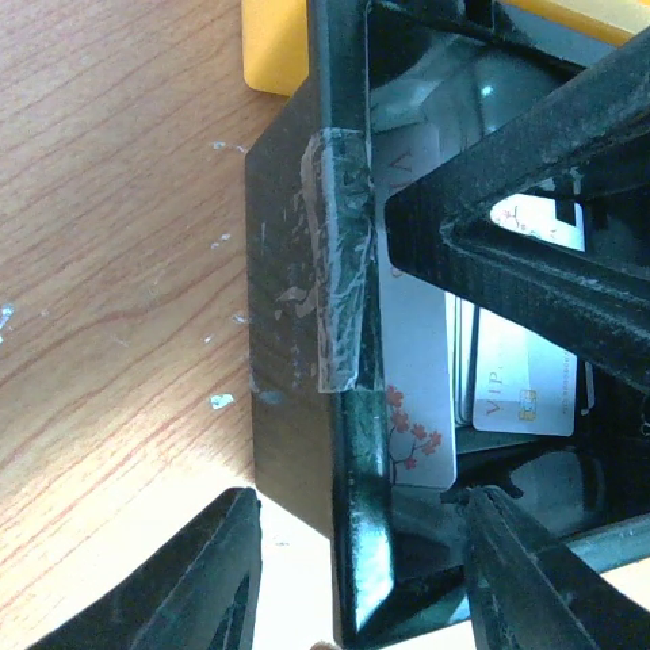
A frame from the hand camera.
my fingertips and the white VIP card located at x=416, y=337: how far apart (inches)? Roughly is fine. Spell it out.
Three inches
